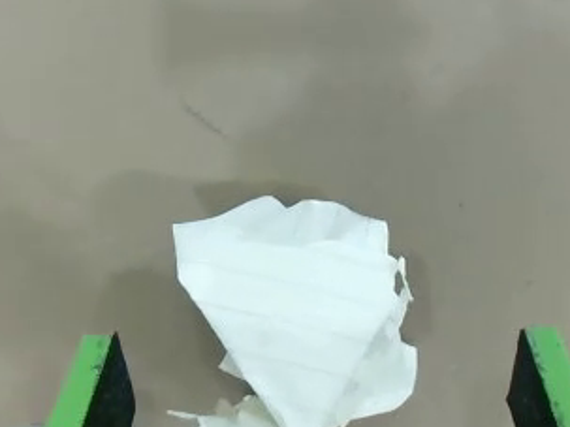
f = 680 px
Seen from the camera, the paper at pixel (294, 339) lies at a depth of 0.126m.
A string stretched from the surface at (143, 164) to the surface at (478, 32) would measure 0.083m.
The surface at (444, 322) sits 0.165m from the camera.
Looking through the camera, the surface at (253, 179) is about 0.158m away.
